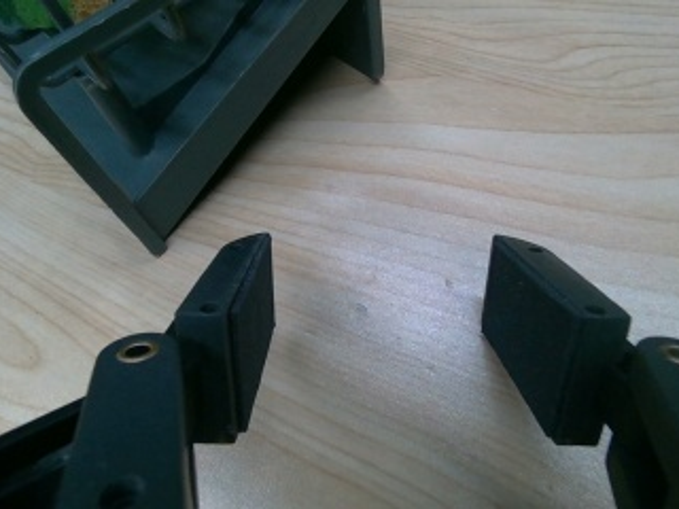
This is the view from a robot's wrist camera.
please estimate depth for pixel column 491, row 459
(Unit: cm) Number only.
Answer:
9.4
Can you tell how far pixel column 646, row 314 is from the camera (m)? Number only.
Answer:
0.103
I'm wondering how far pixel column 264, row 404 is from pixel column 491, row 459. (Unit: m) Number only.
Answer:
0.051
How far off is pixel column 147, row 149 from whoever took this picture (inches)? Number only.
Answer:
4.9
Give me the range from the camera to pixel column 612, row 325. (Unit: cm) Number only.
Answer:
6.5
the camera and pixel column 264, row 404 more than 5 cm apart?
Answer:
yes
